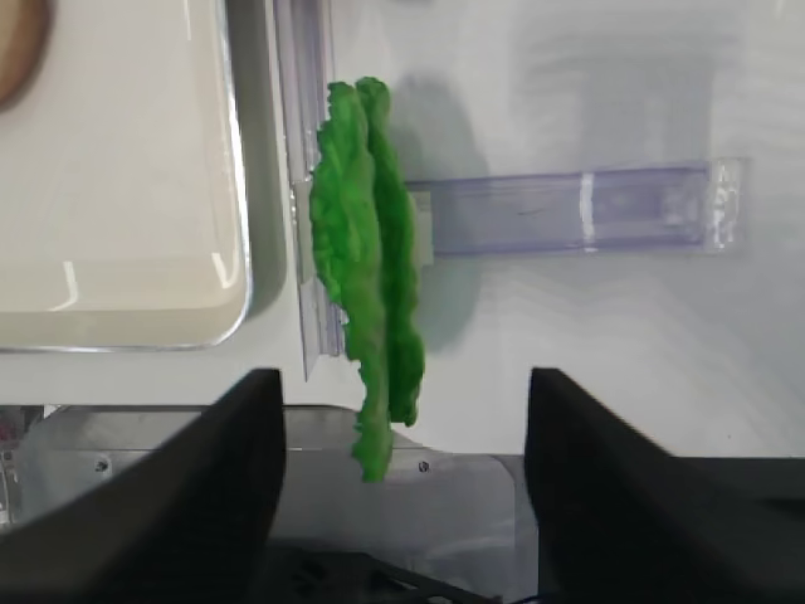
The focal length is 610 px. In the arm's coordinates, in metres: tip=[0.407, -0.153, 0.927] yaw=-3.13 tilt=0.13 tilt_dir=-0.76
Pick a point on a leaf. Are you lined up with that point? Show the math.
Leaf: pixel (369, 266)
Where the gripper would land: (419, 327)
Offset right in the picture ~ -0.011 m
Offset up in the picture ~ 0.022 m
Picture right, in the arm's axes = (cos(yaw), sin(yaw)) = (cos(-3.13), sin(-3.13)) = (-1.000, -0.012)
Picture up, in the arm's axes = (-sin(yaw), cos(yaw)) = (0.012, -1.000)
Move = offset right * picture right + offset up * picture up = -0.011 * (-1.000, -0.012) + 0.022 * (0.012, -1.000) = (0.011, -0.022) m
Goal = tip + move = (0.407, -0.153) + (0.011, -0.022) = (0.418, -0.175) m
Distance to move = sqrt(0.011**2 + (-0.022)**2) = 0.025 m
Lined up (within 0.02 m)? 0.025 >= 0.02, so no
